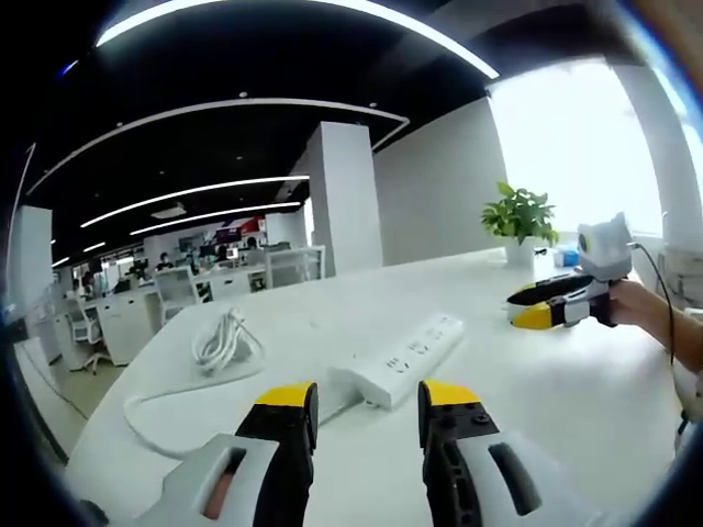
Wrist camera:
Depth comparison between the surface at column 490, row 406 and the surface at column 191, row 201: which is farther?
the surface at column 191, row 201

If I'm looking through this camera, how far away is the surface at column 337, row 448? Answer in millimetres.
158 mm

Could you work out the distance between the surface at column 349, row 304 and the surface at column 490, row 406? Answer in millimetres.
448 mm

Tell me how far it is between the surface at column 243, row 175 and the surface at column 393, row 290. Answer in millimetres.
4635 mm

